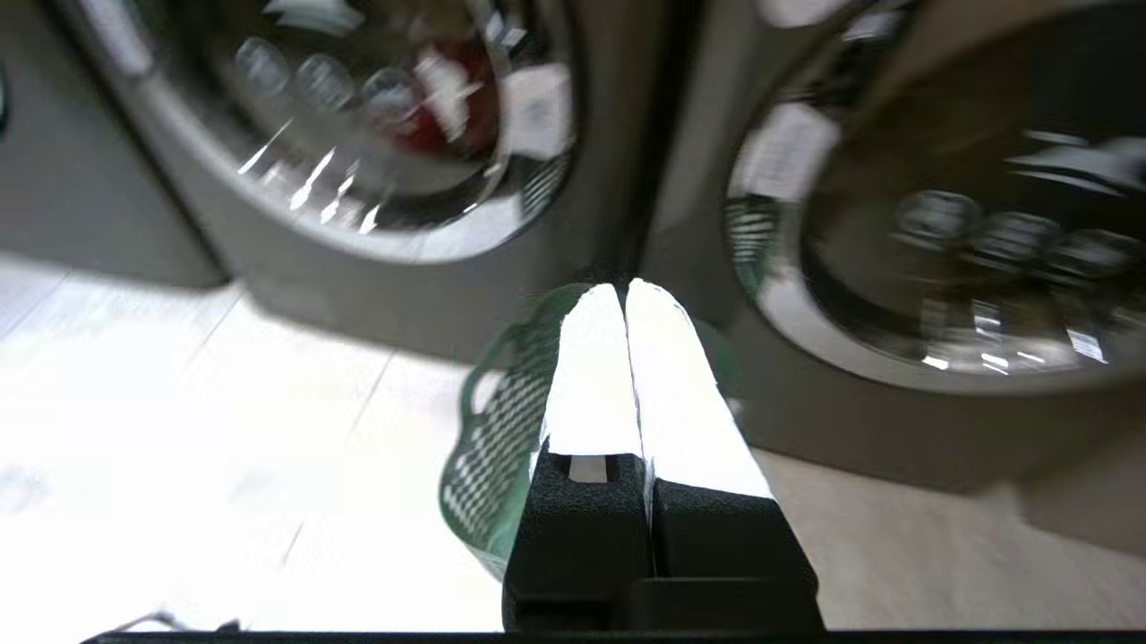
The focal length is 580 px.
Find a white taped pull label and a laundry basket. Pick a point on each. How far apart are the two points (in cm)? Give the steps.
White taped pull label: pixel (790, 146), depth ≈ 51.7 cm
Laundry basket: pixel (483, 488), depth ≈ 70.2 cm
Offset across the image ≈ 47.1 cm
Depth offset = 70.2 − 51.7 = 18.5 cm
Distance = √(offset across the image² + depth offset²) = √(47.1² + 18.5²) = 50.6 cm
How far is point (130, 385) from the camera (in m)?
0.989
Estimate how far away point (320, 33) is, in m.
0.569
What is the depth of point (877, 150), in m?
0.500
